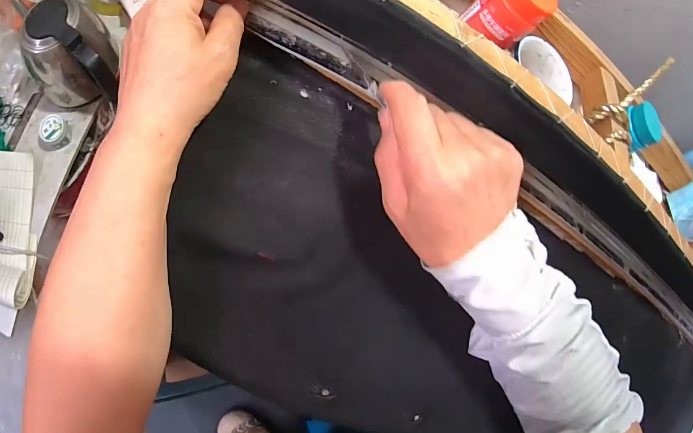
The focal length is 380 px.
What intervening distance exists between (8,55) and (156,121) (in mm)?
428

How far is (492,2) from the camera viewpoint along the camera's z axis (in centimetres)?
24.4

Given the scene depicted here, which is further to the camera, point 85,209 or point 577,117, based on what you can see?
point 577,117

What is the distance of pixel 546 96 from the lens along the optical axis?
0.219 m

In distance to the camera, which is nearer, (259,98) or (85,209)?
(85,209)

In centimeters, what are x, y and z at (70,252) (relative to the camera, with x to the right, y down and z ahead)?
(-13.7, 2.3, 15.5)

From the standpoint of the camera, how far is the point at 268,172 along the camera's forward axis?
243 millimetres

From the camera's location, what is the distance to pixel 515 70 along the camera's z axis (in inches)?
8.41

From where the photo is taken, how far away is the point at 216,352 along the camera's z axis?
223 mm

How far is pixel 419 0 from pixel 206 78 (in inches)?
5.34

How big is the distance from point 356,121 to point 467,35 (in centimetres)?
10.2

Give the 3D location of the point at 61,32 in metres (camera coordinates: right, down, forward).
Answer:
(-0.306, -0.191, 0.287)

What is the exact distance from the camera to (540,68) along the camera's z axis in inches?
12.36

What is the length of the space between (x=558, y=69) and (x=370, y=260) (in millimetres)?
255

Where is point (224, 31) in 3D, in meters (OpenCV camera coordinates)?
(-0.073, -0.112, 0.202)

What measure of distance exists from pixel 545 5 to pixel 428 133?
156mm

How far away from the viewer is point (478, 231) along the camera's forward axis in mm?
210

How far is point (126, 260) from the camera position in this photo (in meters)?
0.165

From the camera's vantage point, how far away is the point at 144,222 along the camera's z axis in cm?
17.6

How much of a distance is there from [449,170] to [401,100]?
49 mm
